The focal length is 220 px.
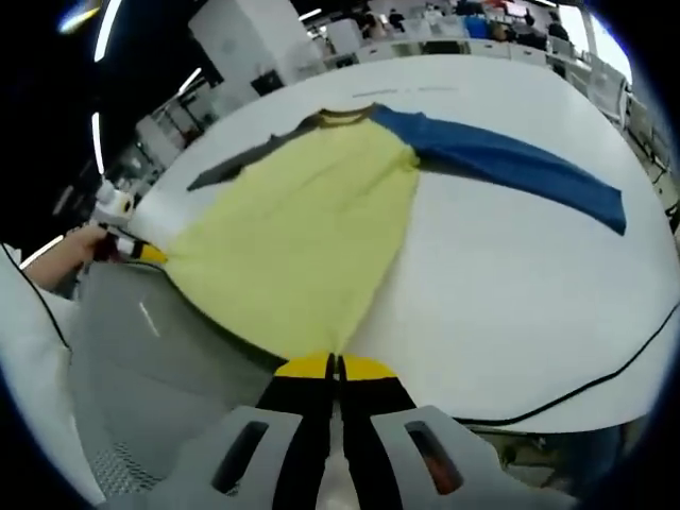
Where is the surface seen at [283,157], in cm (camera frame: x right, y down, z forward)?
(-9.8, -18.1, 38.3)

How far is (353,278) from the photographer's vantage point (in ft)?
0.531

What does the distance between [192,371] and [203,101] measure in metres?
6.829

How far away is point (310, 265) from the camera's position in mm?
182

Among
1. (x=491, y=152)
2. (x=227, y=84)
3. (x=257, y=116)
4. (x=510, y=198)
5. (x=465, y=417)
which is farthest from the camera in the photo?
(x=227, y=84)

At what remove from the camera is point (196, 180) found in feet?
1.940

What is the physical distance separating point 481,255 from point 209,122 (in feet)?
22.725

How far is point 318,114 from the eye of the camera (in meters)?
0.411

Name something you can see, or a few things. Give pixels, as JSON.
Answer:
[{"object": "thin black cable", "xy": [595, 383]}]

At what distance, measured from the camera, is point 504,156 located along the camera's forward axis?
0.641 feet

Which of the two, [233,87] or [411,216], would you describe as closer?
[411,216]

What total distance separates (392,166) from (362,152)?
65 millimetres

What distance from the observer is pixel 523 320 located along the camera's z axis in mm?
116

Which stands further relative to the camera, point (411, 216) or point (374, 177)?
point (374, 177)

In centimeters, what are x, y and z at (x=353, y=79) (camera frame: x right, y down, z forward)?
(6.2, -64.2, 63.4)

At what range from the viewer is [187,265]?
0.919 feet

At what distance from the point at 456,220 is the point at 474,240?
0.027 m

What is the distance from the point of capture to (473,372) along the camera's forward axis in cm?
11.5
